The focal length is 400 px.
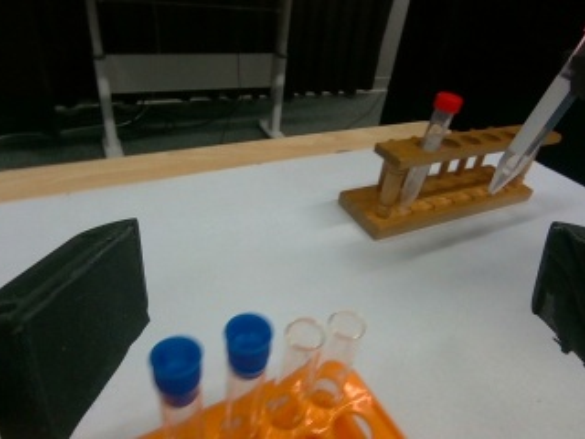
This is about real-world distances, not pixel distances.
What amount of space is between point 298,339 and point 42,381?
0.104m

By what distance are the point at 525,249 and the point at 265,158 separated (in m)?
0.323

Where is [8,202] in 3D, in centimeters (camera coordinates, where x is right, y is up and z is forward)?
(-27.8, 1.7, 39.2)

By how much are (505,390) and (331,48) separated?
2.479m

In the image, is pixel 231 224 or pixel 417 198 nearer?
pixel 231 224

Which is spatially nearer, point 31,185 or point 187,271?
point 187,271

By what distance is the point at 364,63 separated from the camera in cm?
262.6

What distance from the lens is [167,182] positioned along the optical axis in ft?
1.371

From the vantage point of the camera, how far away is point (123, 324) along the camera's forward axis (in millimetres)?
78

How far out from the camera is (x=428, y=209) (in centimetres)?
40.7

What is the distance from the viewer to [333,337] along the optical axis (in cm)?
15.7

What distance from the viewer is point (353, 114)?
2.436 metres

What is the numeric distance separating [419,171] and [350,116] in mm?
2115

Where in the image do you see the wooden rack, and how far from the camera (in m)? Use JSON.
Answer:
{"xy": [446, 189], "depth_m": 0.446}

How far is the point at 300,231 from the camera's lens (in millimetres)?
376

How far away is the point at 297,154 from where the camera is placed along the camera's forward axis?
551 millimetres

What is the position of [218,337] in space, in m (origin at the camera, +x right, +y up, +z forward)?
(-0.050, -0.079, 0.269)

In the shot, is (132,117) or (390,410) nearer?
(390,410)
